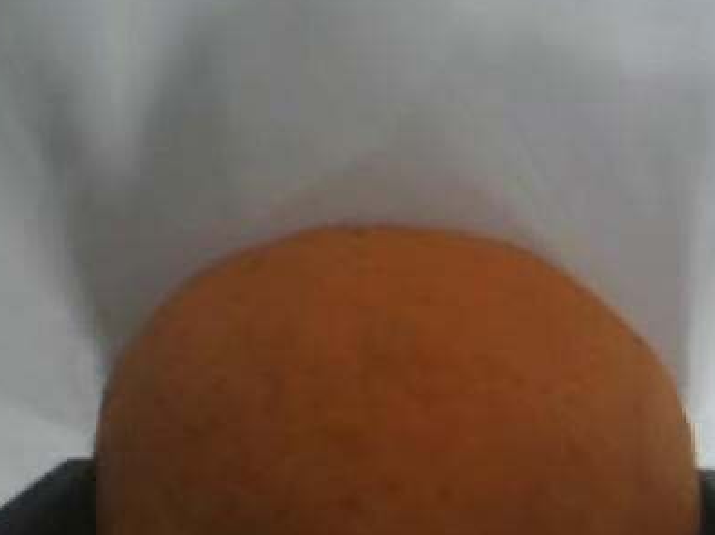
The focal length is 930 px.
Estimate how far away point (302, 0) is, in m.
0.117
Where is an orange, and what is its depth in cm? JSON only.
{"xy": [396, 477], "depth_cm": 8.9}
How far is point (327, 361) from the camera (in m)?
0.095
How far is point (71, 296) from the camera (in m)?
0.139
